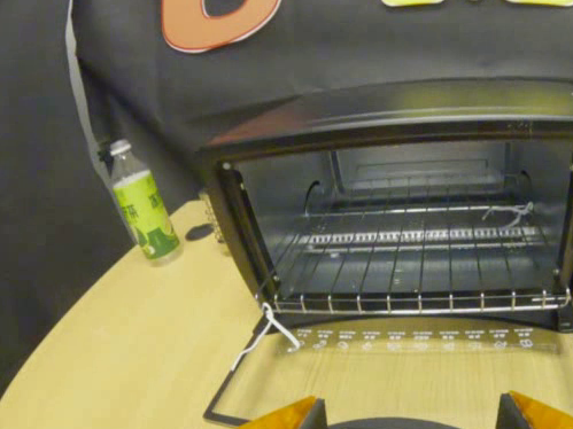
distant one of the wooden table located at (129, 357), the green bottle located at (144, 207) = green bottle
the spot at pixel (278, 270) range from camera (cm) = 32
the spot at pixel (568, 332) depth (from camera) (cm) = 21
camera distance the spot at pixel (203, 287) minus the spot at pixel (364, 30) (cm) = -10
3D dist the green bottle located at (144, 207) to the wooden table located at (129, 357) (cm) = 23
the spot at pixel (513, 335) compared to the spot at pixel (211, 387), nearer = spot at pixel (513, 335)
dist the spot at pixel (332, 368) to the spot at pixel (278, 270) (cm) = 11
